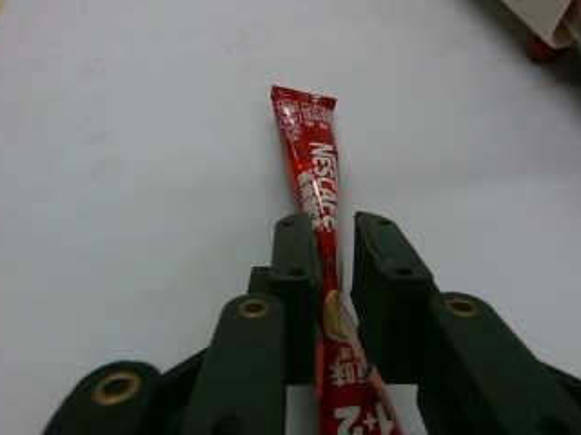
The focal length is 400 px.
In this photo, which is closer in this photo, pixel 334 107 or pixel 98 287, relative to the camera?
pixel 98 287

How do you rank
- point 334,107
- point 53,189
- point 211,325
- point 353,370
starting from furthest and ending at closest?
1. point 334,107
2. point 53,189
3. point 211,325
4. point 353,370

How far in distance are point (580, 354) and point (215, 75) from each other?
174 millimetres

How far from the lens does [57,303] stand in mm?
120

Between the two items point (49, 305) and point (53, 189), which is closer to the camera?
point (49, 305)

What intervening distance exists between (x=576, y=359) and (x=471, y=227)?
0.159 ft

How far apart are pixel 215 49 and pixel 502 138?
0.455 ft

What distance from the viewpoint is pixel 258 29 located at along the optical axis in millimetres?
205

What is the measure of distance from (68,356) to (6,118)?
11.5cm

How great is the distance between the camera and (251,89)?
17.7cm

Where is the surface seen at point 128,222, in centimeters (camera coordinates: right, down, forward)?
(-5.6, 0.2, 13.7)

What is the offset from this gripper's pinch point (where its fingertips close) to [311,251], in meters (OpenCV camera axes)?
(-0.008, -0.001, -0.030)

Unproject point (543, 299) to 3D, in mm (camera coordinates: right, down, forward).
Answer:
(78, 25, 118)

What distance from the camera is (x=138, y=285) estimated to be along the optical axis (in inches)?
4.85

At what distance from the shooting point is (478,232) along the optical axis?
0.13 metres

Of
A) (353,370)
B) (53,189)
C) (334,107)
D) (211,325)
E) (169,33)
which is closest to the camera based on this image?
(353,370)

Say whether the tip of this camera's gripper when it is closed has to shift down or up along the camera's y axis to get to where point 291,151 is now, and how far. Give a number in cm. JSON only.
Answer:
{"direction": "up", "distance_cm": 2.8}

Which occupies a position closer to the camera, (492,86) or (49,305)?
(49,305)

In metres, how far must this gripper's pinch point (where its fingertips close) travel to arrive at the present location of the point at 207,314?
0.04

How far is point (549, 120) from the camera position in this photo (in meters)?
0.16

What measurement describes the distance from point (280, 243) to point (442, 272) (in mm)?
64

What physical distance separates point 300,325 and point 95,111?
14.4cm

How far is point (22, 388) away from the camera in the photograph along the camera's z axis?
10.6cm

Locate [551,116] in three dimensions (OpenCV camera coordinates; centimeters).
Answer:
(11.1, -4.3, 16.4)

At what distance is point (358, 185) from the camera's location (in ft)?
0.47

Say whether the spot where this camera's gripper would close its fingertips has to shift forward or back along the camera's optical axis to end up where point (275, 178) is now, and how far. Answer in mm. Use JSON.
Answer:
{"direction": "forward", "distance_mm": 34}

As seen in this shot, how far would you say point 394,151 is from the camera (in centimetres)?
15.4
